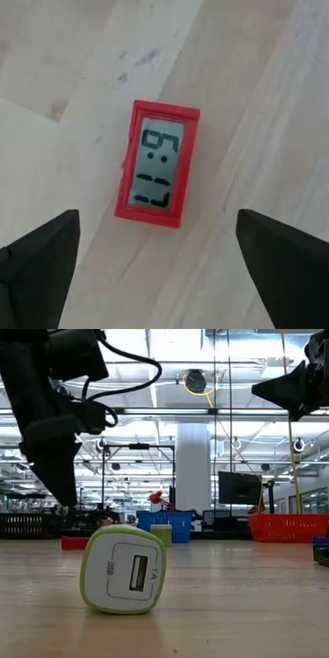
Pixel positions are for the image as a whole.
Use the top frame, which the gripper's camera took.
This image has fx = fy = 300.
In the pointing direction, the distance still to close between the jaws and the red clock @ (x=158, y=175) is 1.6 in.
